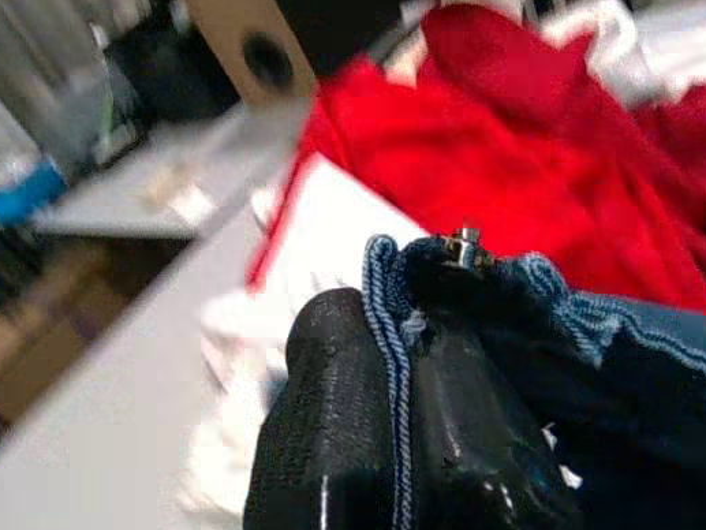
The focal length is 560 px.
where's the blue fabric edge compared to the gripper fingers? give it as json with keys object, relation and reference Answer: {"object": "blue fabric edge", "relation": "between", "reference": "black gripper fingers"}
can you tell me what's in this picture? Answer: a black two-fingered gripper is pinching the edge of some dark blue denim-like fabric above a pale table, with bright red cloth and white material behind it and a blurry workspace in the background.
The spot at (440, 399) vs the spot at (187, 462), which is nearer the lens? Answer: the spot at (440, 399)
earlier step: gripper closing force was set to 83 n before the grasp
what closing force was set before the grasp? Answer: 83 n
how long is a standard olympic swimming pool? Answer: it's 50 metres long.
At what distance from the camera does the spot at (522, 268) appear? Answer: 8.5 centimeters
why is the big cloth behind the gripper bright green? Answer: it isn't green, that cloth is red.
